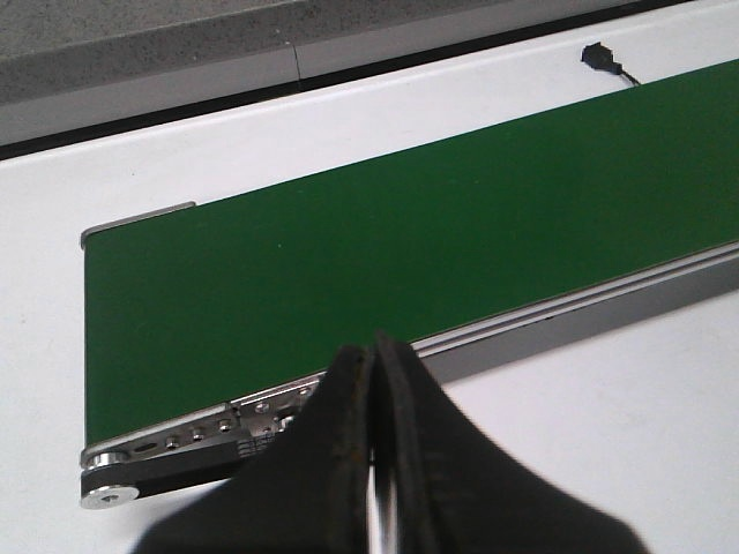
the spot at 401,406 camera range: 8.9cm
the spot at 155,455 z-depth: 30.3cm
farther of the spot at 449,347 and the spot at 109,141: the spot at 109,141
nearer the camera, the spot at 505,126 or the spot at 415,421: the spot at 415,421
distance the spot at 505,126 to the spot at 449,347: 18.0cm
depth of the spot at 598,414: 35.7cm
